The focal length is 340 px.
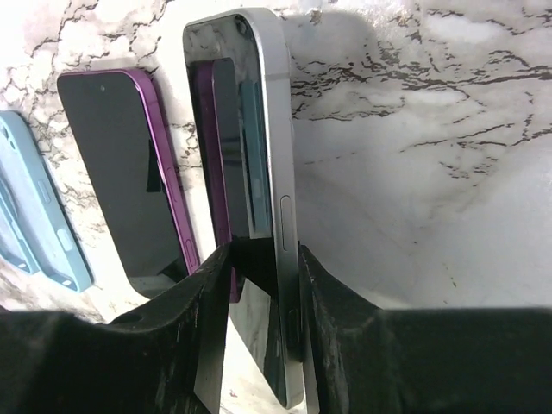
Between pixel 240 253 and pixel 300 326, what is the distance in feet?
0.12

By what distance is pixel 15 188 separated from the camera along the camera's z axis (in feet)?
0.92

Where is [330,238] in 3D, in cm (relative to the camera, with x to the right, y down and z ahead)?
(2.2, 1.2, 14.0)

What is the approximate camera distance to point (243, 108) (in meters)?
0.11

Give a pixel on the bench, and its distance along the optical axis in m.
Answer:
(448,172), 0.106 m

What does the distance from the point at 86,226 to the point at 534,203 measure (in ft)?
0.88

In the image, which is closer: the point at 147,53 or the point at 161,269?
the point at 147,53

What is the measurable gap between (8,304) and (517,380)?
24.87 inches

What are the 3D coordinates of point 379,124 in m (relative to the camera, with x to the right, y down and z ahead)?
(0.033, -0.028, 0.111)

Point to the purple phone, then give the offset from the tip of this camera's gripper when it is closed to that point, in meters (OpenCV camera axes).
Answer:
(130,172), offset (-0.071, -0.038, 0.027)

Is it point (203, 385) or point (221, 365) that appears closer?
point (203, 385)

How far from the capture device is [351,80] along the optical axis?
0.358 feet

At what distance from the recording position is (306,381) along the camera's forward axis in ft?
0.39

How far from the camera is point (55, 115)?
20.9cm

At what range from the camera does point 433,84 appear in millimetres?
98

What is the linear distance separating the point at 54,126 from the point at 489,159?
0.24 meters

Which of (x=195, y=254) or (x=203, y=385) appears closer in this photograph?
(x=203, y=385)

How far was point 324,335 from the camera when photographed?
2.76 inches

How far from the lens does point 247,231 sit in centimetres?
12.7
